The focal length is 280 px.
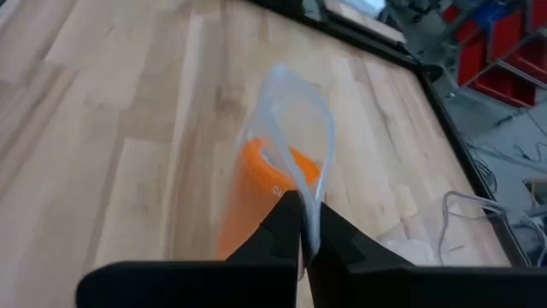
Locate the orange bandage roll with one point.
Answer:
(252,192)

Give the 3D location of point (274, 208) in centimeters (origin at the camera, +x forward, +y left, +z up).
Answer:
(8.7, 0.0, -1.7)

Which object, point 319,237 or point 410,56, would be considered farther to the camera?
point 410,56

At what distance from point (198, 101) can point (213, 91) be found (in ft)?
0.089

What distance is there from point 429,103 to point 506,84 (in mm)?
2904

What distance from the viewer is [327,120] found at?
0.408 m

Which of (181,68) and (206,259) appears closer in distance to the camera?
(206,259)

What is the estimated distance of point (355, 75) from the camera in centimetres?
53.6

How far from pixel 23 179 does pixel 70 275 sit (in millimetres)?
86

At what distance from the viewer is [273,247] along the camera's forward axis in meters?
0.063

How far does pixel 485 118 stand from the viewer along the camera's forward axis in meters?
3.075

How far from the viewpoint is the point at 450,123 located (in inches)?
22.98

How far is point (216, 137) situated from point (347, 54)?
0.377 metres

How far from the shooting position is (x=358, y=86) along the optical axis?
0.518m

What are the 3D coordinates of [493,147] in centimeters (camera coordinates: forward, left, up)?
(279.0, -221.6, 8.2)

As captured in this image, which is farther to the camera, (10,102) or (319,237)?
(10,102)

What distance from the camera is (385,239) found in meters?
0.349

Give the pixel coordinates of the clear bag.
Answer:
(295, 121)

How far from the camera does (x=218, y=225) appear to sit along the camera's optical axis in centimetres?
26.4
